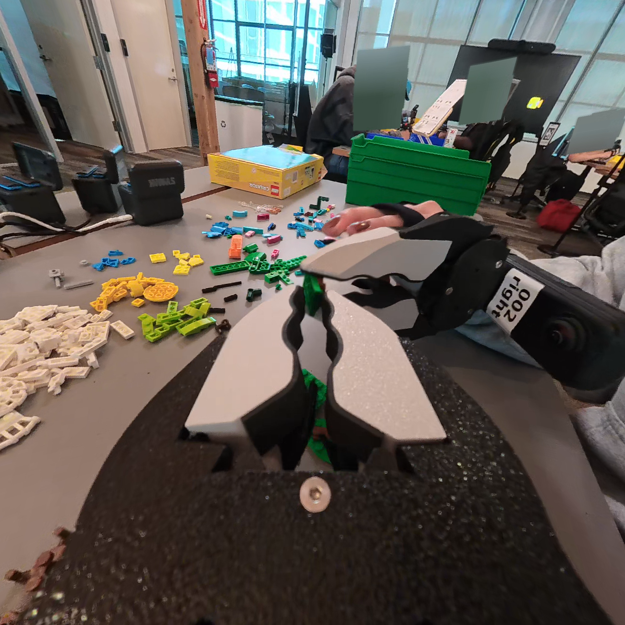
In this image, the depth of point (x=565, y=495) is roughly 17.0 centimeters.
Point (x=471, y=286) is at a depth of 18.6 centimeters.
In this image, the depth of point (x=377, y=421) is roughly 6.7 centimeters.
